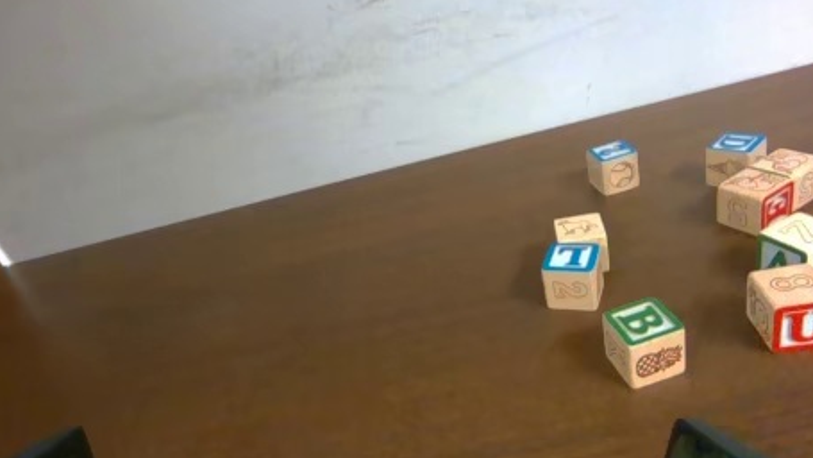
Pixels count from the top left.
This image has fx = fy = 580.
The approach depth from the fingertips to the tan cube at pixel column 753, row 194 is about 27.0 cm.
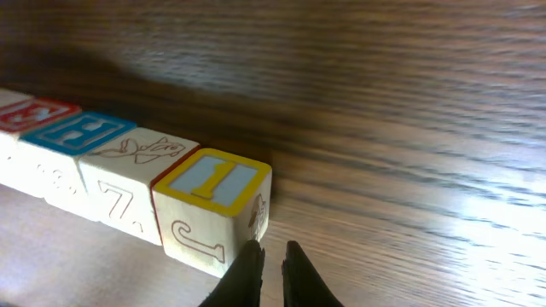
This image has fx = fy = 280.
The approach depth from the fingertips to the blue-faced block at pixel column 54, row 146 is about 2.1 cm.
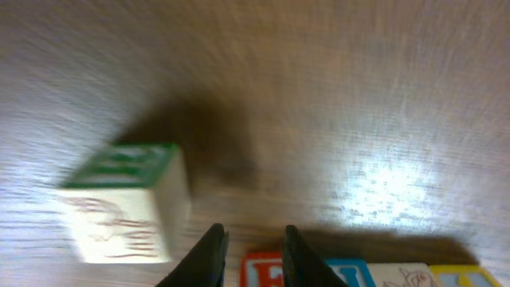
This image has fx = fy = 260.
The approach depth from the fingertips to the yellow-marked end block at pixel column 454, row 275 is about 1.5 cm.
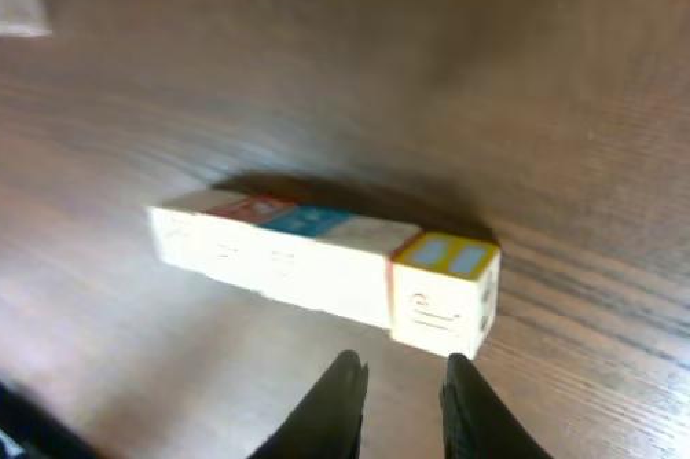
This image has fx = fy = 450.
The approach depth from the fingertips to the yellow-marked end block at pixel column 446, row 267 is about 5.4 cm.
